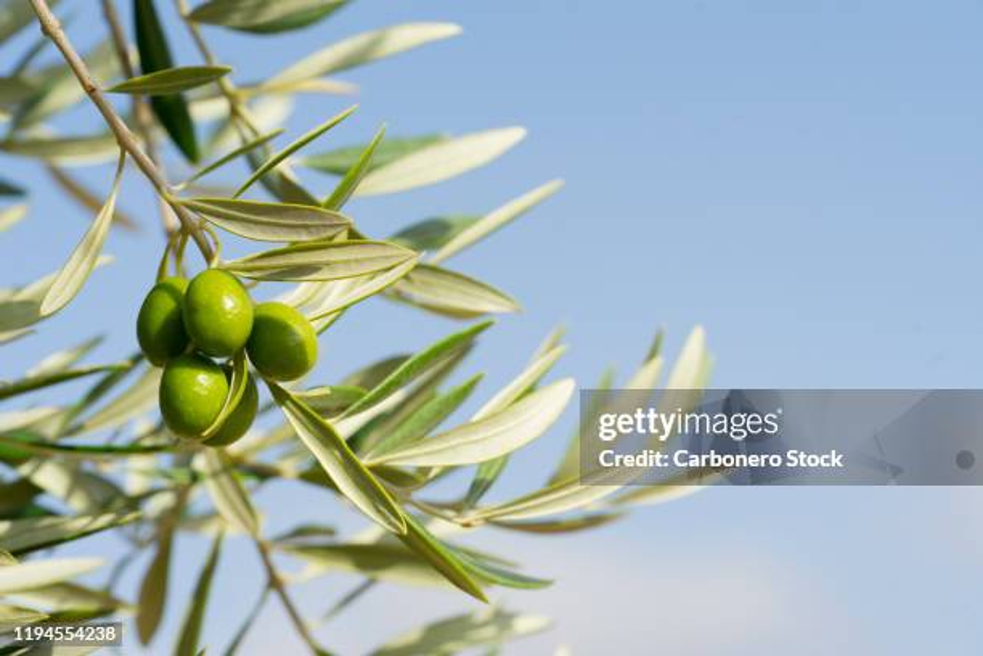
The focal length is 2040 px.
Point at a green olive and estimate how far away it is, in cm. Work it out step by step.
Pixel: (163, 322)
Edges: (156, 365), (169, 278)
Size in pixels = √((169 − 156)² + (365 − 278)²) = 88 px
Real size ≈ 2.1 cm
Depth = focal length × real size / size in pixels = 2040 × 2.1 / 88 = 48.7 cm
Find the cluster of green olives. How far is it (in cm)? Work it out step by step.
Pixel: (220, 336)
Edges: (148, 359), (315, 336)
Size in pixels = √((315 − 148)² + (359 − 336)²) = 169 px
Real size ≈ 4.0 cm
Depth = focal length × real size / size in pixels = 2040 × 4.0 / 169 = 48.3 cm
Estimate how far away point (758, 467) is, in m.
0.657
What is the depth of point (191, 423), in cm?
47.7
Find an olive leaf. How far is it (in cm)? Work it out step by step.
Pixel: (487, 433)
Edges: (370, 463), (572, 393)
Size in pixels = √((572 − 370)² + (463 − 393)²) = 214 px
Real size ≈ 5.6 cm
Depth = focal length × real size / size in pixels = 2040 × 5.6 / 214 = 53.4 cm
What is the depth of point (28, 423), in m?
0.686
